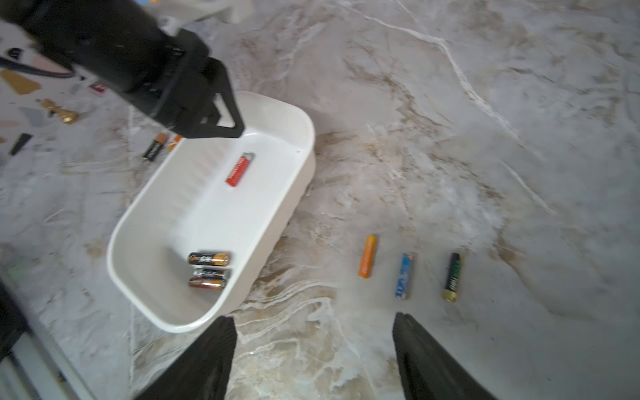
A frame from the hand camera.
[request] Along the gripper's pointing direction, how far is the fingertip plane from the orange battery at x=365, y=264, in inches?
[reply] 4.7 inches
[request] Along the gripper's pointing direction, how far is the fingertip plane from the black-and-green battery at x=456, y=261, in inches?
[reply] 4.3 inches
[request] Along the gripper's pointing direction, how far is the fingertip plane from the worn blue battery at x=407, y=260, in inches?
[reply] 4.6 inches
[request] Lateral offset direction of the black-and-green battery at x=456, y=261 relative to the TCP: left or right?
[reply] Right
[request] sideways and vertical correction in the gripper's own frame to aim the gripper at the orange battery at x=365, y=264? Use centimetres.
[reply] Right 5.1 centimetres, then down 7.4 centimetres
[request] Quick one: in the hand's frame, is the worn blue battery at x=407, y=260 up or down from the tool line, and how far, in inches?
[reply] Down 2.6 inches
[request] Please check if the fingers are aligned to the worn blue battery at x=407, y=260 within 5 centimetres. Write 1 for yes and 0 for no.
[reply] 0
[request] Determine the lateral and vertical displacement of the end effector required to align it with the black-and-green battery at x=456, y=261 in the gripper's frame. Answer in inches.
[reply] Right 5.4 inches, then down 2.4 inches
